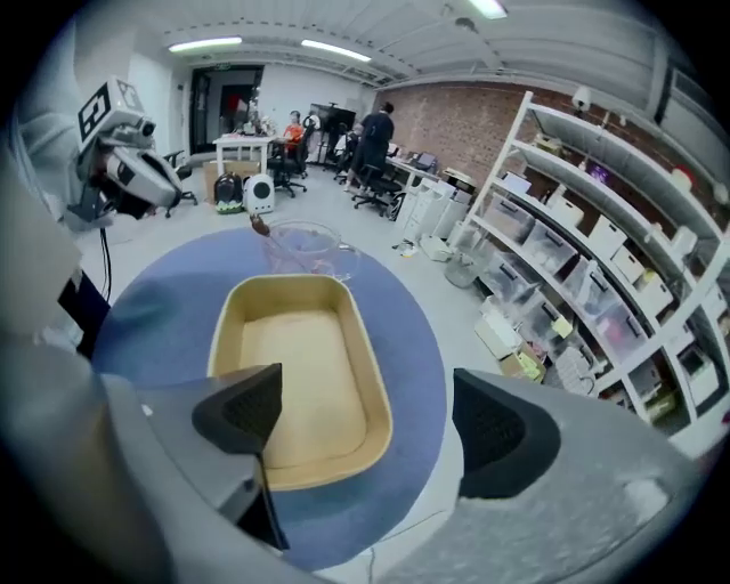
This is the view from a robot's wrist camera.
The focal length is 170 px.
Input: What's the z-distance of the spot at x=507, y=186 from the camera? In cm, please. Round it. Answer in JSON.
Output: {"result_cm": 117}
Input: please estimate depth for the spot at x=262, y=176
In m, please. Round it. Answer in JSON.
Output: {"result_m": 1.48}
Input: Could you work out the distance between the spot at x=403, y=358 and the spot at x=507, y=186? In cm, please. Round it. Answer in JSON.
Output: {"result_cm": 187}
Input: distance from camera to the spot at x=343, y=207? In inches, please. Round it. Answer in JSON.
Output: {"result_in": 90}
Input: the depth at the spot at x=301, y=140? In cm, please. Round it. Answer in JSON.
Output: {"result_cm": 187}
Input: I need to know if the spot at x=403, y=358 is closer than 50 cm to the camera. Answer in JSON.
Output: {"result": true}
